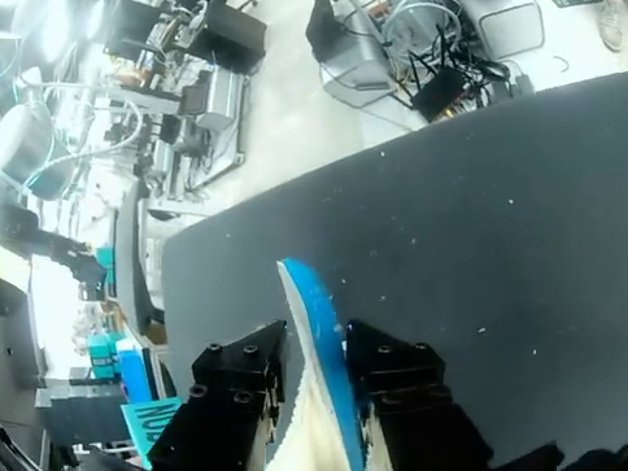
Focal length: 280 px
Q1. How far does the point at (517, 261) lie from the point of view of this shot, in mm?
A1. 133 mm

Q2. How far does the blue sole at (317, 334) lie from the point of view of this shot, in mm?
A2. 101 mm

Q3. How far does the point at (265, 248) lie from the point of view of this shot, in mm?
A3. 325 mm

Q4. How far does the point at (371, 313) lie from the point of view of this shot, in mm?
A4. 207 mm

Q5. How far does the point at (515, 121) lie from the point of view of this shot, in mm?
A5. 134 mm

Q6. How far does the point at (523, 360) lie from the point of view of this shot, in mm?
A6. 118 mm

